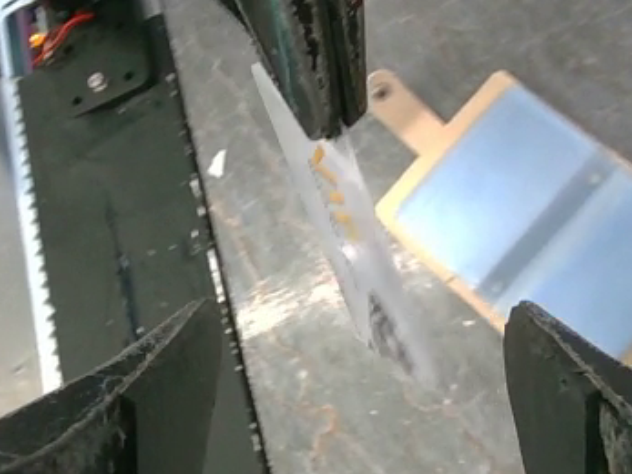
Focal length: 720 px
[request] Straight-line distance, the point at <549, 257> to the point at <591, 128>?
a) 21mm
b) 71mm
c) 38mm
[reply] b
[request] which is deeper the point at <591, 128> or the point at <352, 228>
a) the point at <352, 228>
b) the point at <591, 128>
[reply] b
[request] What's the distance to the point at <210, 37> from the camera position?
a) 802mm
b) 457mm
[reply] b
